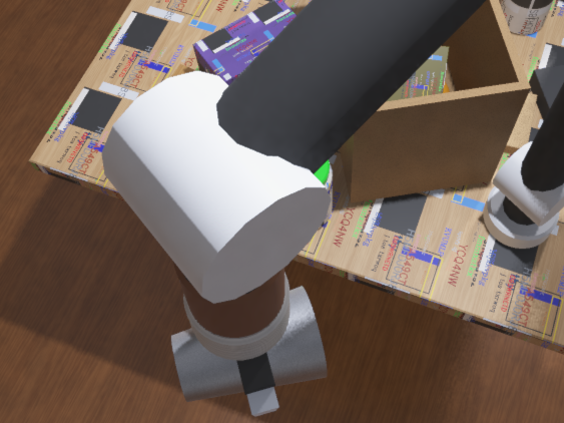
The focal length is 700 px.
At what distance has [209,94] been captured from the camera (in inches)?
12.17

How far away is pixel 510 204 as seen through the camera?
88.7 centimetres

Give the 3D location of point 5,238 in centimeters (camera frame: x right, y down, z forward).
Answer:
(-67.6, 6.5, 175.2)

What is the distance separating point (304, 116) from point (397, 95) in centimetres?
66.5

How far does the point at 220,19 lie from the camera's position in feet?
3.701

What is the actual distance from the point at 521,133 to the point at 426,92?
162 mm

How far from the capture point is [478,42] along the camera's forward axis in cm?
90.0

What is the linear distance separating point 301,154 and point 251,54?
0.706 m

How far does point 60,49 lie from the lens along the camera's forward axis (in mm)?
2000

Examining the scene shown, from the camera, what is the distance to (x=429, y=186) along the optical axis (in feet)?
3.150

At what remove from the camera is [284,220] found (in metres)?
0.298

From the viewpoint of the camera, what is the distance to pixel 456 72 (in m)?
1.023

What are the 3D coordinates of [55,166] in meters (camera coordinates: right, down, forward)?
(-0.326, -0.064, 1.027)

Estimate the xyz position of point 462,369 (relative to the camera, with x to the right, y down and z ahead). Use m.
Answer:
(0.397, 0.348, 1.538)

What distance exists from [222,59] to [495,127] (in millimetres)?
381

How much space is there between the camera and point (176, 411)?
1.541 m
